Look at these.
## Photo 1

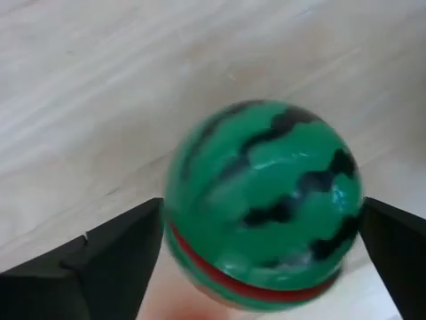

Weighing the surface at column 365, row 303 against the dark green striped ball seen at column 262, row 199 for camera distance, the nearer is the dark green striped ball seen at column 262, row 199.
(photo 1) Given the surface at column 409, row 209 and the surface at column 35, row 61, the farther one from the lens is the surface at column 409, row 209.
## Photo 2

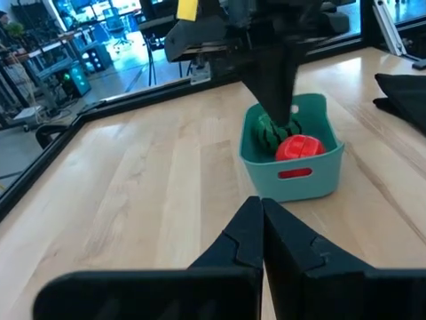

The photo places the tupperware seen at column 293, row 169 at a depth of 26.6 centimeters.
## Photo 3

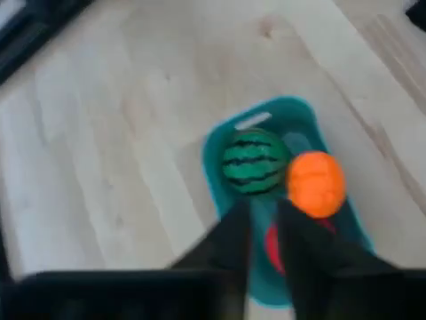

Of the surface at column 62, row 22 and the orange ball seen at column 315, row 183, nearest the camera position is the orange ball seen at column 315, row 183.
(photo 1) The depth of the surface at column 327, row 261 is 8.4 centimeters.
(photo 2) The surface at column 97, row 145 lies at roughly 58.9 centimeters from the camera.
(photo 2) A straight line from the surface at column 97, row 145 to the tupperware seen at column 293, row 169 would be 44.5 centimeters long.
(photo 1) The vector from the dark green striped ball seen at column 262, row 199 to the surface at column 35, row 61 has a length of 9.1 centimeters.
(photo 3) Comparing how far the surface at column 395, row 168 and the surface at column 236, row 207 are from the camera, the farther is the surface at column 395, row 168.
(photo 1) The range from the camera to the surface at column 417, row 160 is 11.9 centimeters.
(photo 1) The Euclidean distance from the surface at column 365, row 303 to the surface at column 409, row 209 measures 5.7 centimeters.
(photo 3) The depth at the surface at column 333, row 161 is 20.5 centimeters.
